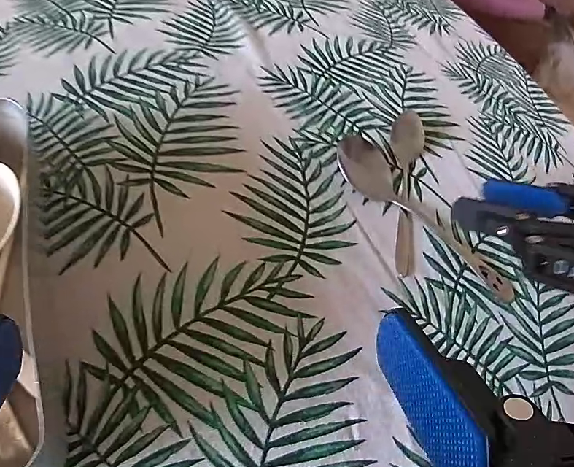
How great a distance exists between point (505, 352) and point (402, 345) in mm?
188

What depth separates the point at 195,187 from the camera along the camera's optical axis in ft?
0.901

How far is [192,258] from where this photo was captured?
0.808 ft

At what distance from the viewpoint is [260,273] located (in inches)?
9.88

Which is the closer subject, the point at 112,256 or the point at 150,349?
the point at 150,349

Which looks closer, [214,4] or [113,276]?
[113,276]

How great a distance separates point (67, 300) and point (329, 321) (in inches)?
5.56

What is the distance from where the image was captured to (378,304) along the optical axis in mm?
257

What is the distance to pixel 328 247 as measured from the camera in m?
0.272

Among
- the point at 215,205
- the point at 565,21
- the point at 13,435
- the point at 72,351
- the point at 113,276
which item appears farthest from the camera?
the point at 565,21

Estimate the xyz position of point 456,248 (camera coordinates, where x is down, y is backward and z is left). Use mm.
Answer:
(12, -295, -118)

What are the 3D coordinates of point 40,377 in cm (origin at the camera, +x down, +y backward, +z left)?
(5.7, -14.4, 8.9)

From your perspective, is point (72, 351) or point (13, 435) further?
point (72, 351)

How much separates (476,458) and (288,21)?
1.394ft

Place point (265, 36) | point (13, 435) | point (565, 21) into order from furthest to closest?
point (565, 21)
point (265, 36)
point (13, 435)

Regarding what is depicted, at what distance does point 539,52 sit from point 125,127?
130.9 centimetres

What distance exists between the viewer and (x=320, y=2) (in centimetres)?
45.4

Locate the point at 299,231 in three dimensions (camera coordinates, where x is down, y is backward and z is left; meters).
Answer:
(-0.001, -0.274, -0.008)

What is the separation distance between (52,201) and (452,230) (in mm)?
265

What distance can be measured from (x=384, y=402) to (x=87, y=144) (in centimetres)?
24.2

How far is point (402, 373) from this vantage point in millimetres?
112

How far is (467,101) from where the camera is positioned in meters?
0.405

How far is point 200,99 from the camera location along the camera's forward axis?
316 millimetres
